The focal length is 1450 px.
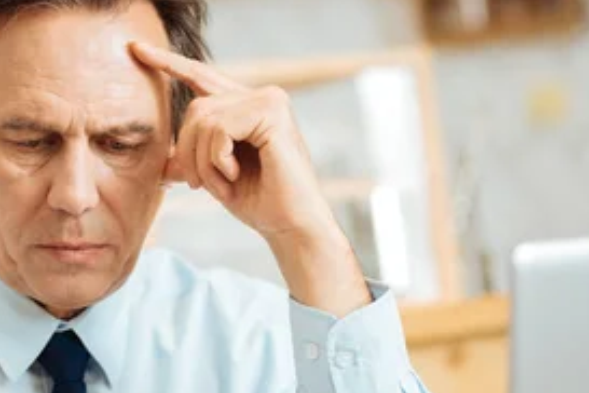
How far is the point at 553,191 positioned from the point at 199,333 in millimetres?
2456

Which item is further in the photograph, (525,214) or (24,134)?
(525,214)

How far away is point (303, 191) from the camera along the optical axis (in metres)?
1.22

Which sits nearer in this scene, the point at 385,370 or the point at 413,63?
the point at 385,370

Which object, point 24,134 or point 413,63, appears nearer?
point 24,134

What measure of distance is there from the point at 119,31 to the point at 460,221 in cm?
163

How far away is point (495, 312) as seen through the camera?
2.15 m

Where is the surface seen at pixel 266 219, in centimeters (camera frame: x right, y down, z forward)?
(-2, 2, 123)

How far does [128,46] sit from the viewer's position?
4.21ft

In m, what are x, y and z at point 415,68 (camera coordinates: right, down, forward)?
(0.22, -0.23, 2.67)

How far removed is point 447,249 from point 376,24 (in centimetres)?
143

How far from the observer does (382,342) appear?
1.16 m

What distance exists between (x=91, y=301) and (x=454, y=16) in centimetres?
256

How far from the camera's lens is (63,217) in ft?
4.06

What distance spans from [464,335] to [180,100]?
933 mm

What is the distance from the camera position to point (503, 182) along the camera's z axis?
3.77 meters

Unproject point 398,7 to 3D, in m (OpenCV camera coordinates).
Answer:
(0.27, -0.49, 3.89)

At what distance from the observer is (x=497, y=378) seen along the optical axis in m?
2.19

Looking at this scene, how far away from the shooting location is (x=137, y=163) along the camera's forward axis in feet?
4.20

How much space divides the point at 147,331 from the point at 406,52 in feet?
4.51

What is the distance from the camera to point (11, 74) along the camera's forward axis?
126 centimetres

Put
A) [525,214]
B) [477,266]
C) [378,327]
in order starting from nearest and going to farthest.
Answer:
1. [378,327]
2. [477,266]
3. [525,214]

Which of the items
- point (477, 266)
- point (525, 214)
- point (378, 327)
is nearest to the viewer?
point (378, 327)
